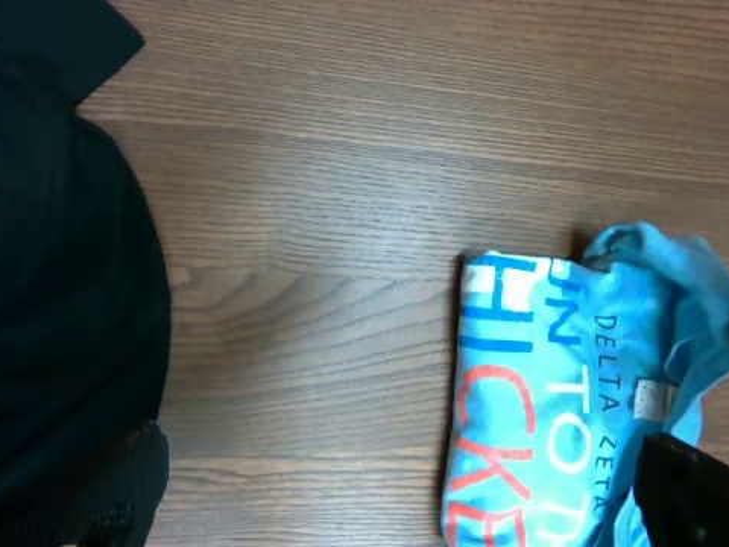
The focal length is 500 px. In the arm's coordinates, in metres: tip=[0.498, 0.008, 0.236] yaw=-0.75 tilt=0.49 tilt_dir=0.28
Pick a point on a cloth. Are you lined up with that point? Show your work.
Cloth: at (597, 347)
Spot straight below the gripper: (307, 309)
Gap right in the picture ≈ 0.196 m
Gap up in the picture ≈ -0.025 m
Picture right, in the arm's axes = (cos(yaw), sin(yaw)) = (cos(-0.75), sin(-0.75)) = (0.732, -0.682)
Picture up, in the arm's axes = (-sin(yaw), cos(yaw)) = (0.682, 0.732)
Move = gap right × picture right + gap up × picture up = 0.196 × (0.732, -0.682) + (-0.025) × (0.682, 0.732) = (0.126, -0.152) m
Goal = tip + move = (0.498, 0.008) + (0.126, -0.152) = (0.624, -0.144) m
Length of the move = √(0.126² + (-0.152)²) = 0.197 m
Lined up (within 0.02 m)? 0.197 ≥ 0.02, so no
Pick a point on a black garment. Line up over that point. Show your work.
Black garment: at (44, 297)
Spot straight below the gripper: (307, 309)
Gap right in the picture ≈ -0.150 m
Gap up in the picture ≈ 0.010 m
Picture right, in the arm's axes = (cos(yaw), sin(yaw)) = (cos(-0.75), sin(-0.75)) = (0.732, -0.682)
Picture up, in the arm's axes = (-sin(yaw), cos(yaw)) = (0.682, 0.732)
Move = gap right × picture right + gap up × picture up = -0.150 × (0.732, -0.682) + 0.010 × (0.682, 0.732) = (-0.103, 0.110) m
Goal = tip + move = (0.498, 0.008) + (-0.103, 0.110) = (0.395, 0.118) m
Length of the move = √((-0.103)² + 0.110²) = 0.151 m
Lined up before moving (within 0.02 m)? 0.151 ≥ 0.02, so no
